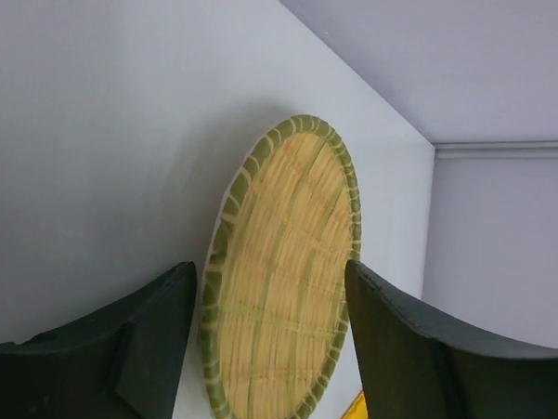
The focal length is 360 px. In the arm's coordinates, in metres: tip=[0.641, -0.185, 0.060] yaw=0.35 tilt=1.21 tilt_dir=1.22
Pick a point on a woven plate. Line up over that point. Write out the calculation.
Woven plate: pixel (274, 322)
Where the gripper would land: (234, 266)
Gap right in the image ≈ 0.039 m
Gap up in the image ≈ -0.038 m
Image right, in the arm's axes = (cos(yaw), sin(yaw)) = (cos(0.35), sin(0.35)) = (0.939, 0.343)
Image up, in the arm's axes = (-sin(yaw), cos(yaw)) = (-0.343, 0.939)
Move = gap right * image right + gap up * image up = 0.039 * (0.939, 0.343) + (-0.038) * (-0.343, 0.939) = (0.050, -0.022) m
New position = tip + move = (0.641, -0.185) + (0.050, -0.022) = (0.691, -0.207) m
Length of the move = sqrt(0.050^2 + (-0.022)^2) = 0.055 m
Lined up before the move (within 0.02 m)? 0.055 >= 0.02, so no
